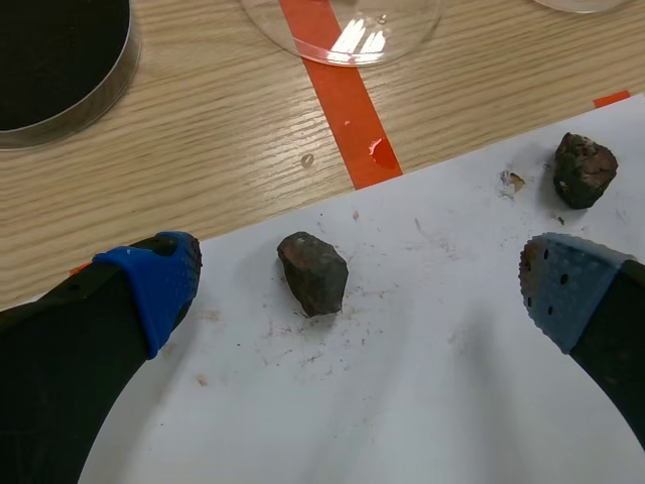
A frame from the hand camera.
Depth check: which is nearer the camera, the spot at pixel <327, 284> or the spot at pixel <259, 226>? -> Of the spot at pixel <259, 226> and the spot at pixel <327, 284>, the one nearer the lens is the spot at pixel <327, 284>.
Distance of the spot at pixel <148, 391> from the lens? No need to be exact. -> In camera coordinates, the spot at pixel <148, 391> has a depth of 126mm.
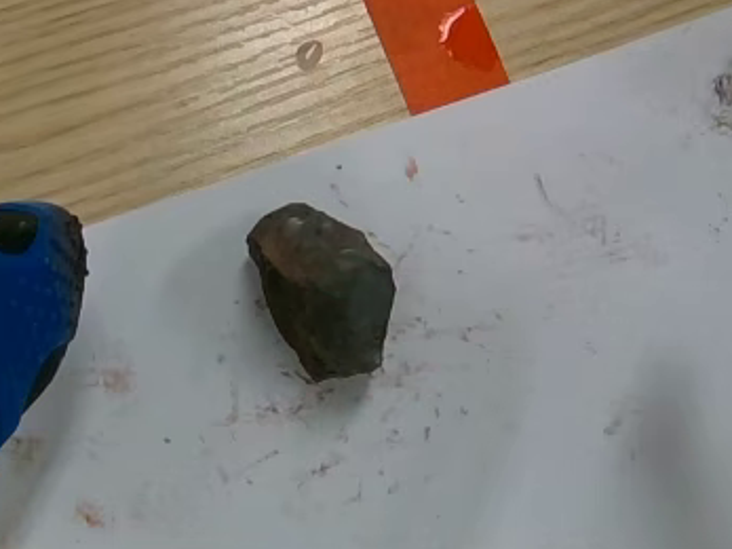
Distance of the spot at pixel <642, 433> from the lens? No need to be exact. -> In camera coordinates, the spot at pixel <642, 433> has a depth of 145mm.
